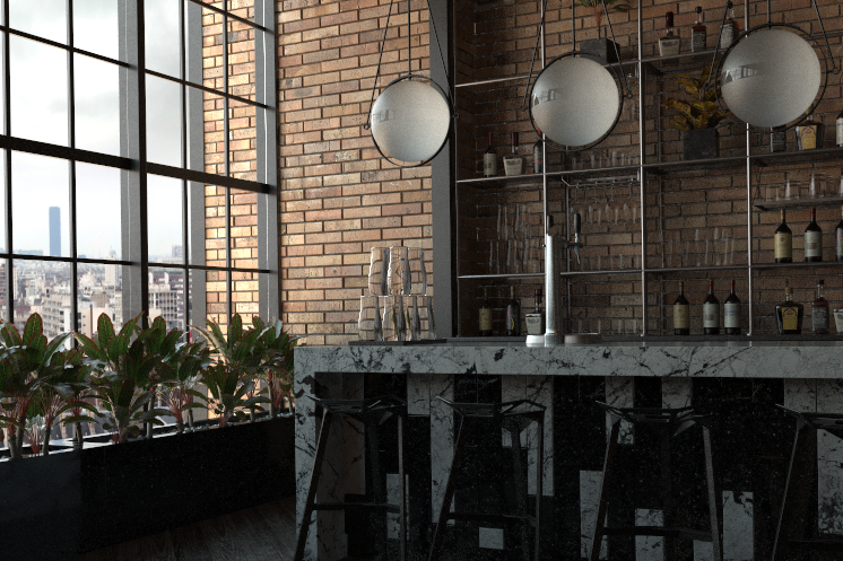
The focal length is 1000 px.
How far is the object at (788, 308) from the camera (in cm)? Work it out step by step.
Endpoints: (788, 286), (788, 334)
Actual span ≈ 25.4 cm
Span in the image = 334 - 286 = 48 px
Distance from the camera = focal length * actual span / span in the image = 1000 * 25.4 / 48 = 529.2 cm
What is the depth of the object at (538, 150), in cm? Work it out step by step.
Endpoints: (539, 132), (539, 173)
Actual span ≈ 24.4 cm
Span in the image = 173 - 132 = 41 px
Distance from the camera = focal length * actual span / span in the image = 1000 * 24.4 / 41 = 595.1 cm
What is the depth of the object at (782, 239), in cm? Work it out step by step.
Endpoints: (783, 209), (783, 263)
Actual span ≈ 28.6 cm
Span in the image = 263 - 209 = 54 px
Distance from the camera = focal length * actual span / span in the image = 1000 * 28.6 / 54 = 529.6 cm
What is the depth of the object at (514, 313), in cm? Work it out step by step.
Endpoints: (513, 285), (513, 336)
Actual span ≈ 30.2 cm
Span in the image = 336 - 285 = 51 px
Distance from the camera = focal length * actual span / span in the image = 1000 * 30.2 / 51 = 592.2 cm
